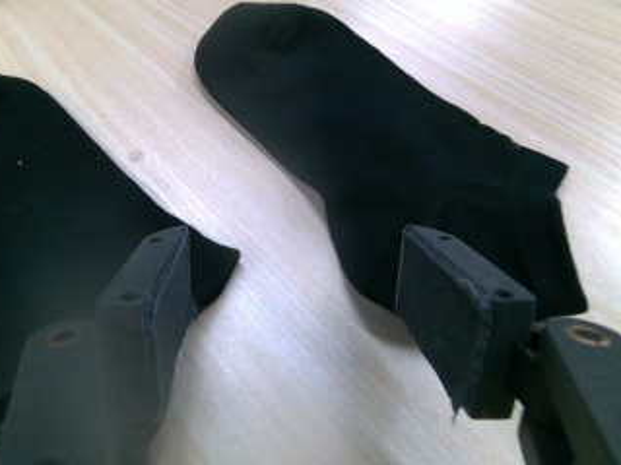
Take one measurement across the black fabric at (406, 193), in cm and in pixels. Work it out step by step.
Physical size ≈ 18.0 cm
Opposite edges: (196, 59), (585, 307)
Size in the image = √((585 - 196)² + (307 - 59)²) = 461 px
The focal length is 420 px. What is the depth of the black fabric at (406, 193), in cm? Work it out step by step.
Depth = focal length · physical size / size in the image = 420 · 18.0 / 461 = 16.4 cm
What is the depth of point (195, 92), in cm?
19.2
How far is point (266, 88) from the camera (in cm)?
18.8
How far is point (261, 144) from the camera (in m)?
0.17
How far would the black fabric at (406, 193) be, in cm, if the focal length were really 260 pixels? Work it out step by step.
Depth = focal length · physical size / size in the image = 260 · 18.0 / 461 = 10.2 cm
